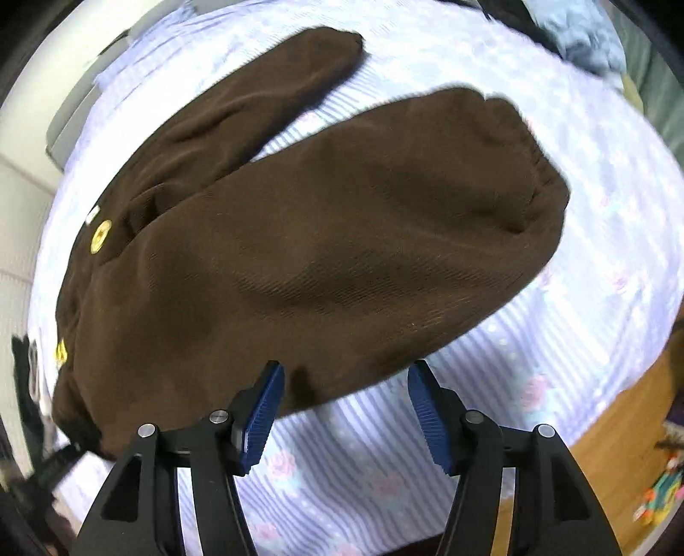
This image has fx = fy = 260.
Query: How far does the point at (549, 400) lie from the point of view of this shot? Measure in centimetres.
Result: Maybe 11 centimetres.
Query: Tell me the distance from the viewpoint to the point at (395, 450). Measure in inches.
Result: Around 5 inches.
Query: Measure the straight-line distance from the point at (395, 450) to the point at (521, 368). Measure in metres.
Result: approx 0.08 metres
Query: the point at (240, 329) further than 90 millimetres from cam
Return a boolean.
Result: True
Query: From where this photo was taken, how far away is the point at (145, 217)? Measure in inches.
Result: 8 inches, roughly.
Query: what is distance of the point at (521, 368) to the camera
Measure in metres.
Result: 0.12 metres or so.
